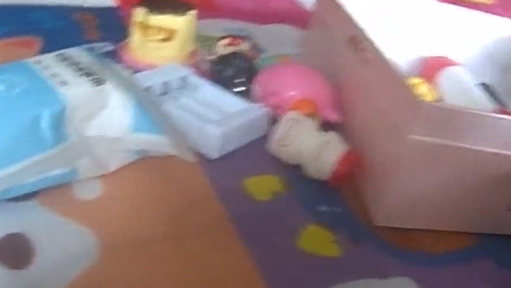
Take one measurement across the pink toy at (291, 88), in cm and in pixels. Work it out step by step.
Physical span ≈ 4.6 cm
Opposite edges: (255, 83), (336, 96)
Span in pixels = √((336 - 255)² + (96 - 83)²) = 82 px
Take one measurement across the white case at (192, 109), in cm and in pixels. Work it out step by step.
Physical span ≈ 7.4 cm
Opposite edges: (135, 79), (252, 141)
Span in pixels = √((252 - 135)² + (141 - 79)²) = 132 px
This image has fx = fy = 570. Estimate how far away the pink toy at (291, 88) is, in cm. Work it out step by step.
Distance from the camera = focal length · physical span / span in pixels = 570 · 4.6 / 82 = 32.0 cm
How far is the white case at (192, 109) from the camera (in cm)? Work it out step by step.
Distance from the camera = focal length · physical span / span in pixels = 570 · 7.4 / 132 = 32.0 cm
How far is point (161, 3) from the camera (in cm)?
36.1
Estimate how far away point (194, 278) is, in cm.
21.5
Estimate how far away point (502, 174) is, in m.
0.242
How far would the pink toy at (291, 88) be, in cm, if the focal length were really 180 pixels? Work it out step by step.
Distance from the camera = focal length · physical span / span in pixels = 180 · 4.6 / 82 = 10.1 cm
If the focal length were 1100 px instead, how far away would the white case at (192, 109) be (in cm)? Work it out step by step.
Distance from the camera = focal length · physical span / span in pixels = 1100 · 7.4 / 132 = 61.7 cm
